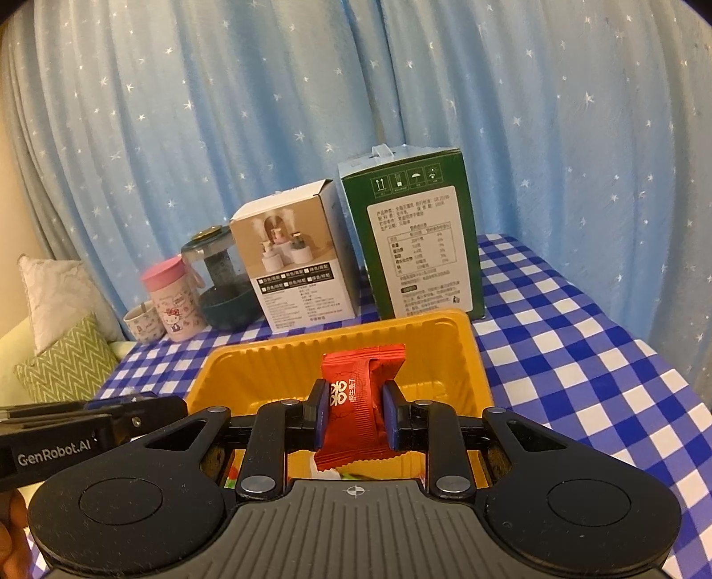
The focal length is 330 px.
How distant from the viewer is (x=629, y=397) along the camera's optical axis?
8.77 inches

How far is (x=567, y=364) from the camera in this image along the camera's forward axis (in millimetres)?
283

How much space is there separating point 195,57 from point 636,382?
3.189ft

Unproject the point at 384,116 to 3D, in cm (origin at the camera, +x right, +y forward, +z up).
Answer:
(5.6, 56.5, 36.9)

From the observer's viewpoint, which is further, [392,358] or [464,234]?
[464,234]

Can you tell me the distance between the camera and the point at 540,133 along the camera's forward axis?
1.656 feet

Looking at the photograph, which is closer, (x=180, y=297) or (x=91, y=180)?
(x=180, y=297)

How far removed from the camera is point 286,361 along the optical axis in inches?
13.09

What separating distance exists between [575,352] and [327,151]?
49.3 centimetres

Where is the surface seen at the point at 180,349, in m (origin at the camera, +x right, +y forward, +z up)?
(-0.307, 0.525, -0.073)

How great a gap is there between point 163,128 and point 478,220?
2.607 ft

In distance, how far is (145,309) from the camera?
23.92 inches

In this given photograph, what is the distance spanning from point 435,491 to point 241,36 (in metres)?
0.83

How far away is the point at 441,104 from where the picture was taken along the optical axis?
492 millimetres

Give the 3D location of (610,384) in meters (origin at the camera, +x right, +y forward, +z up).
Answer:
(0.244, 0.244, -0.073)

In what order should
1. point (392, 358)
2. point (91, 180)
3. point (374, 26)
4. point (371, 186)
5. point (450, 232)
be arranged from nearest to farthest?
1. point (392, 358)
2. point (371, 186)
3. point (450, 232)
4. point (374, 26)
5. point (91, 180)

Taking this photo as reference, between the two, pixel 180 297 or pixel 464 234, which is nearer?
pixel 464 234

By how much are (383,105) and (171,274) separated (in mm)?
501

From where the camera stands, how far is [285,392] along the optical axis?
347mm

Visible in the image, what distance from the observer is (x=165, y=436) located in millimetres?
71

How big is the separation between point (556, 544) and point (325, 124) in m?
0.61

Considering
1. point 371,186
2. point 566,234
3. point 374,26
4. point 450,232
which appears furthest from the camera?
point 566,234

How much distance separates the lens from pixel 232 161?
2.210 feet
